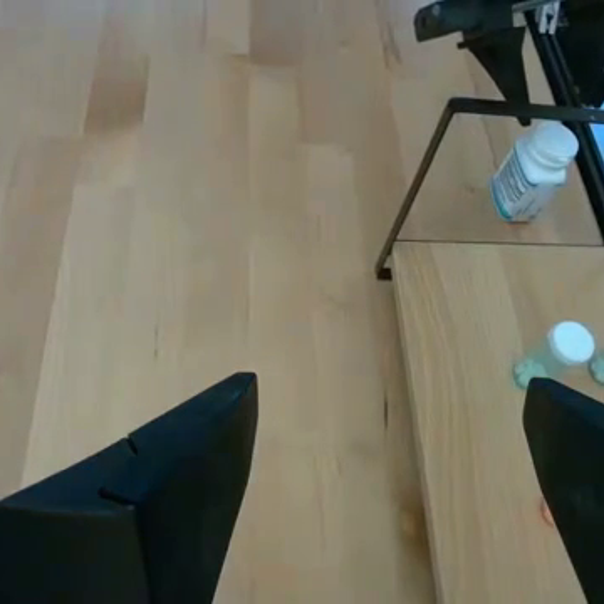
Input: Along the approach direction, how far is the small white-capped white medicine bottle seen at (567,349) past the fingertips? I need it in cm. Tell me briefly.
Output: Approx. 19.8 cm.
Input: How far laterally do the gripper fingers have to travel to be aligned with the small white-capped white medicine bottle seen at (567,349)? I need it in cm. Reply in plain English.
Output: 12.2 cm right to line up with the small white-capped white medicine bottle seen at (567,349).
